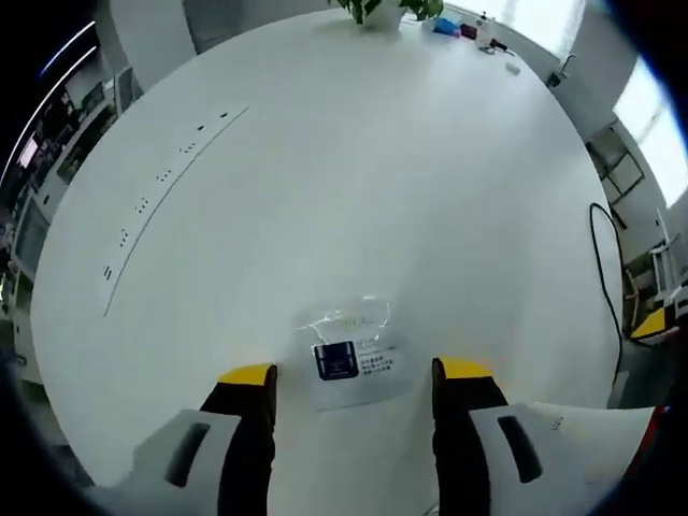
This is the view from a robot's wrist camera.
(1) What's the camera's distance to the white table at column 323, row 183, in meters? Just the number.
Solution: 0.168
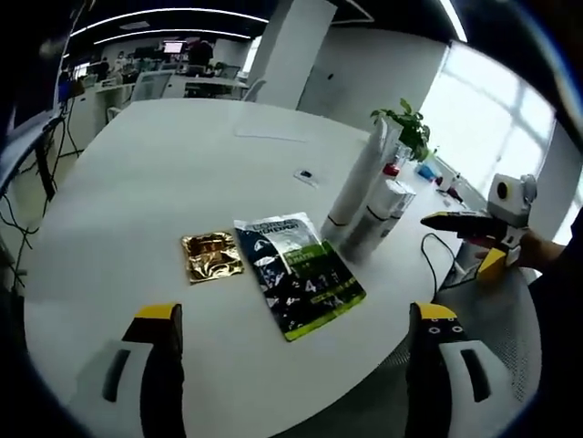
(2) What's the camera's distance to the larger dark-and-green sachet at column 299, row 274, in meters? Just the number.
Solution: 0.217
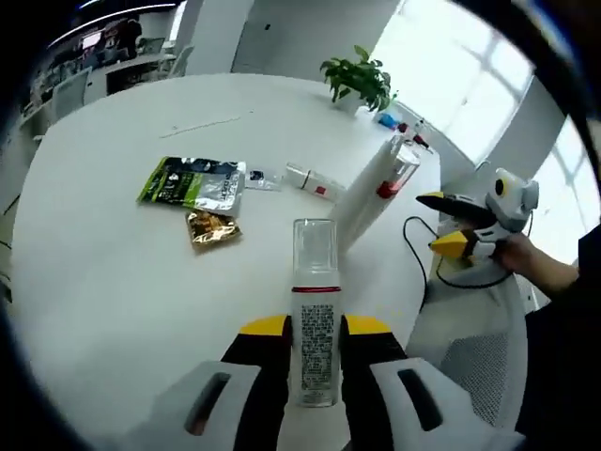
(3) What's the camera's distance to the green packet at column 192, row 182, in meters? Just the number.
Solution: 0.261
